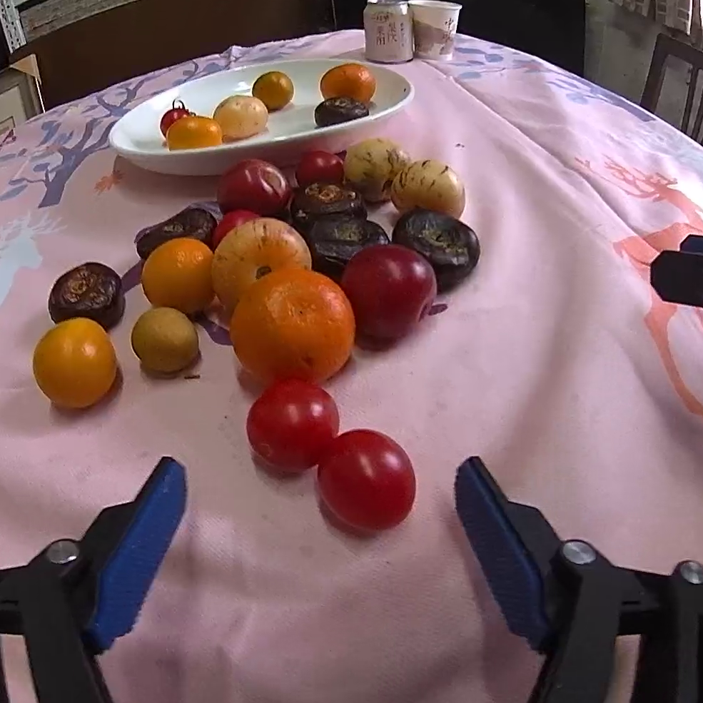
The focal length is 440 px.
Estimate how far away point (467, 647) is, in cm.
9.9
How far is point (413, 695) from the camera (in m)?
0.091
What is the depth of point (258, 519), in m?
0.136
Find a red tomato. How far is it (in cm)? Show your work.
Position in the image: (291, 422)
Edge pixels: (264, 459), (320, 387)
Size in pixels = sqrt((320 - 264)^2 + (459 - 387)^2) = 91 px
Physical size ≈ 2.9 cm
Depth = focal length * physical size / size in pixels = 440 * 2.9 / 91 = 14.0 cm
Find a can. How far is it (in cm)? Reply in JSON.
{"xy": [387, 16], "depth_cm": 43.5}
